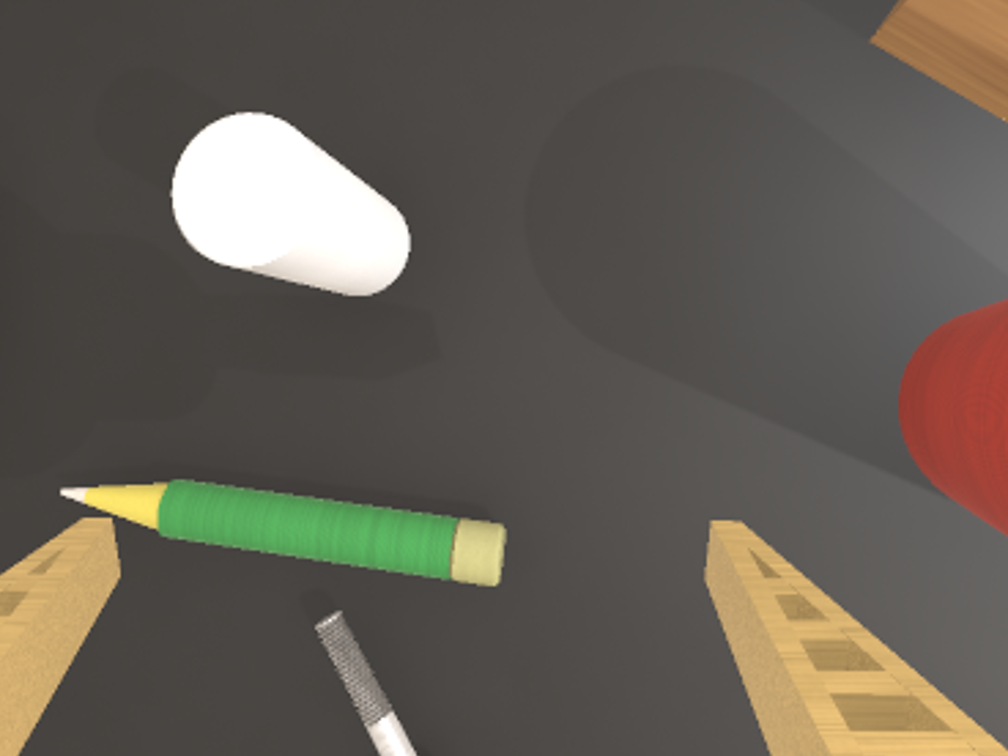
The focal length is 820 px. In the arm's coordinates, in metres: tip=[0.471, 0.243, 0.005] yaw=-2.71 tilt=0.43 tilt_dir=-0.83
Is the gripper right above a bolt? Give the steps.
Bolt: pixel (384, 729)
Spot straight below the gripper: (479, 470)
Error right in the image ≈ -0.023 m
Error up in the image ≈ -0.063 m
Image right, in the arm's axes = (cos(yaw), sin(yaw)) = (cos(-2.71), sin(-2.71)) = (-0.908, -0.418)
Image up, in the arm's axes = (-sin(yaw), cos(yaw)) = (0.418, -0.908)
Move = error right × image right + error up × image up = -0.023 × (-0.908, -0.418) + (-0.063) × (0.418, -0.908) = (-0.005, 0.067) m
Goal = tip + move = (0.471, 0.243) + (-0.005, 0.067) = (0.466, 0.310) m
Distance to move = √((-0.005)² + 0.067²) = 0.067 m
Lined up (within 0.02 m)? 0.067 ≥ 0.02, so no
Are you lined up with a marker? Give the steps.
Marker: pixel (310, 527)
Spot straight below the gripper: (479, 470)
Error right in the image ≈ -0.043 m
Error up in the image ≈ -0.013 m
Image right, in the arm's axes = (cos(yaw), sin(yaw)) = (cos(-2.71), sin(-2.71)) = (-0.908, -0.418)
Image up, in the arm's axes = (-sin(yaw), cos(yaw)) = (0.418, -0.908)
Move = error right × image right + error up × image up = -0.043 × (-0.908, -0.418) + (-0.013) × (0.418, -0.908) = (0.034, 0.030) m
Goal = tip + move = (0.471, 0.243) + (0.034, 0.030) = (0.505, 0.273) m
Distance to move = √(0.034² + 0.030²) = 0.045 m
Lined up (within 0.02 m)? 0.045 ≥ 0.02, so no
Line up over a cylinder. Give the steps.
Cylinder: pixel (286, 209)
Spot straight below the gripper: (479, 470)
Error right in the image ≈ -0.027 m
Error up in the image ≈ 0.058 m
Image right, in the arm's axes = (cos(yaw), sin(yaw)) = (cos(-2.71), sin(-2.71)) = (-0.908, -0.418)
Image up, in the arm's axes = (-sin(yaw), cos(yaw)) = (0.418, -0.908)
Move = error right × image right + error up × image up = -0.027 × (-0.908, -0.418) + 0.058 × (0.418, -0.908) = (0.049, -0.041) m
Goal = tip + move = (0.471, 0.243) + (0.049, -0.041) = (0.520, 0.202) m
Distance to move = √(0.049² + (-0.041)²) = 0.064 m
Lined up before the move (within 0.02 m)? 0.064 ≥ 0.02, so no
